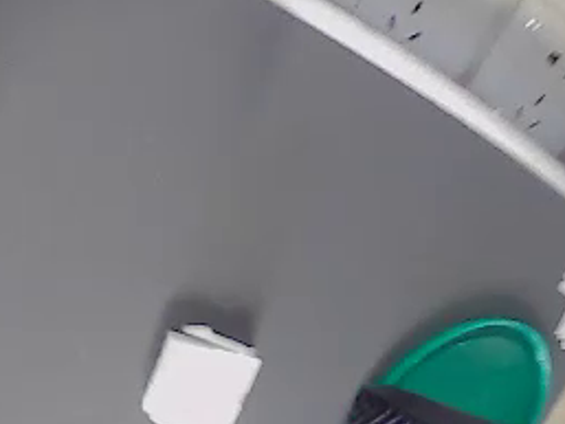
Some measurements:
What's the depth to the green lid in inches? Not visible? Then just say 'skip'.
7.0 inches
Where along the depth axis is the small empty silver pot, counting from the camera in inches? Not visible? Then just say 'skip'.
skip
